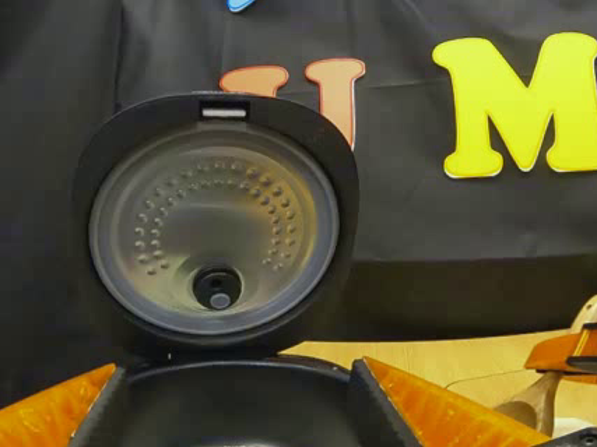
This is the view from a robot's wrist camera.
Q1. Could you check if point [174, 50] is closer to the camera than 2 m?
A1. Yes

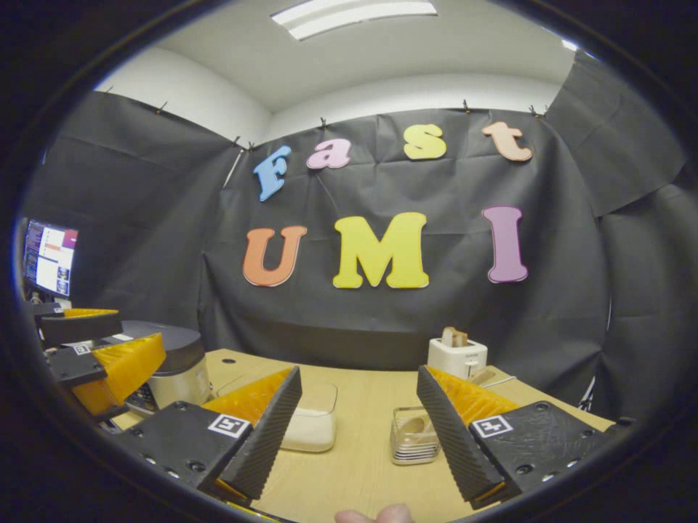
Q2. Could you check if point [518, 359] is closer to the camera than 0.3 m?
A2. No

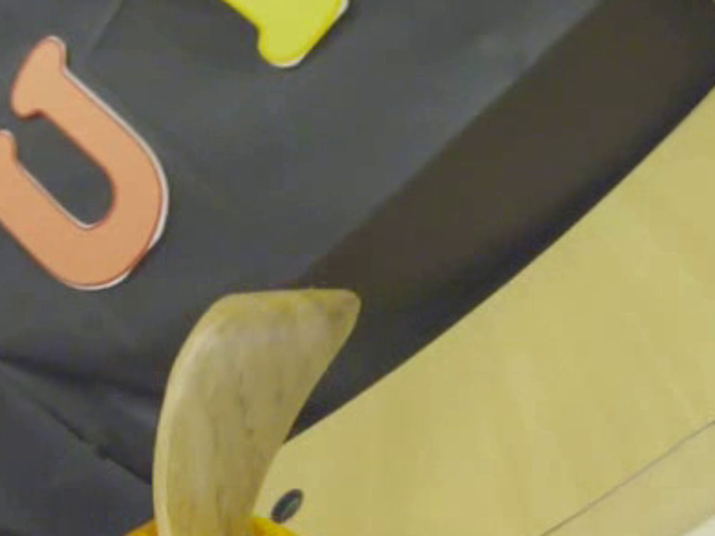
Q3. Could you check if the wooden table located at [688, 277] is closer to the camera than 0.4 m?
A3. No

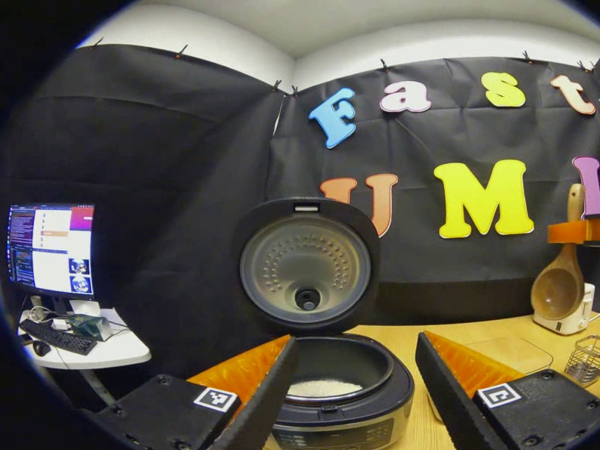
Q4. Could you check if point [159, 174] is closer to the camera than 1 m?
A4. Yes

